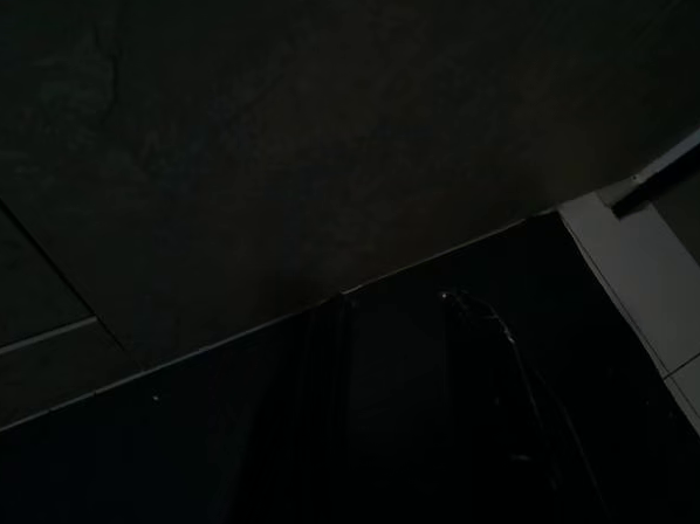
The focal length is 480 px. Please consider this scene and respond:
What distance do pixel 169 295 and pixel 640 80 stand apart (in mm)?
543

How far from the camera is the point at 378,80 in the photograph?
0.304 metres

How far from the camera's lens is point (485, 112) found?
1.336ft

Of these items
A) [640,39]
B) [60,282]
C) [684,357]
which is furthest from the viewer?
[684,357]

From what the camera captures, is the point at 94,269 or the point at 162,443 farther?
the point at 162,443

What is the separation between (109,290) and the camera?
0.401m

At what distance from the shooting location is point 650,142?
2.570 ft

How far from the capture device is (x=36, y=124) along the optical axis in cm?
22.5

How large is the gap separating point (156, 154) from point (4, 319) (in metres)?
0.211

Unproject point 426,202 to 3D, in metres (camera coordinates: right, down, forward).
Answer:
(0.088, -0.069, 0.547)

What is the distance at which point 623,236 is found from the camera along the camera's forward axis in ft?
3.398

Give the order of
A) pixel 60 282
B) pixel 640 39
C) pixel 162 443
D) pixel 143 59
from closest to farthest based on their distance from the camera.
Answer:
pixel 143 59
pixel 60 282
pixel 640 39
pixel 162 443

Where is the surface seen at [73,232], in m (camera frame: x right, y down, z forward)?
(-0.180, -0.020, 0.310)

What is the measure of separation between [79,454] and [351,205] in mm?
534

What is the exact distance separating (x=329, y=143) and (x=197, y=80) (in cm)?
12.1

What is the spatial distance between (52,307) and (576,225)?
0.976m

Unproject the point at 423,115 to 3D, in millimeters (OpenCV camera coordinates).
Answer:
(56, -115, 366)

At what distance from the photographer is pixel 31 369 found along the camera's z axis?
48.3 centimetres

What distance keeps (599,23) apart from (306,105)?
0.248m

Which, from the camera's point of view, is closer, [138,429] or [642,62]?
[642,62]

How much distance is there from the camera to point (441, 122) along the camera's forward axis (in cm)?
38.8

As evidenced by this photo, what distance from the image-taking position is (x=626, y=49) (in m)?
0.419

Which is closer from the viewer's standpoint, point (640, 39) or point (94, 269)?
point (94, 269)
